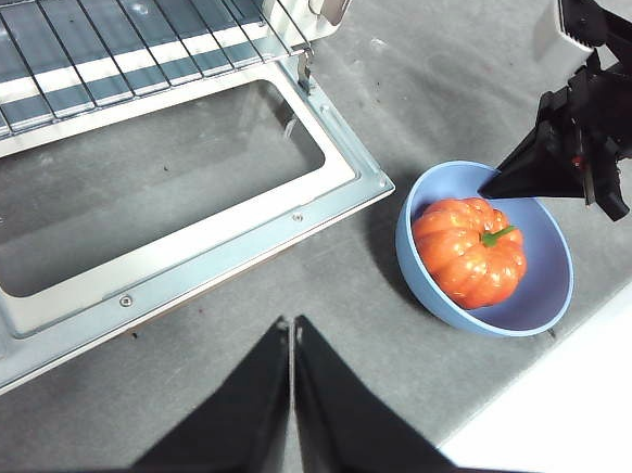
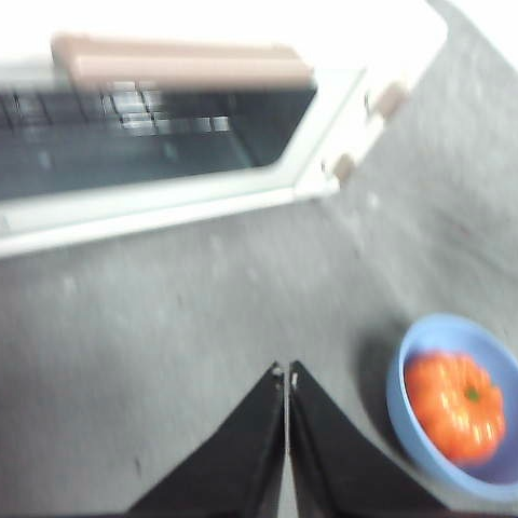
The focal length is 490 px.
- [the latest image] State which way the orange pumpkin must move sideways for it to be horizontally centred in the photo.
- left
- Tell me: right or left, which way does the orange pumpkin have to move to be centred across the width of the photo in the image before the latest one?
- left
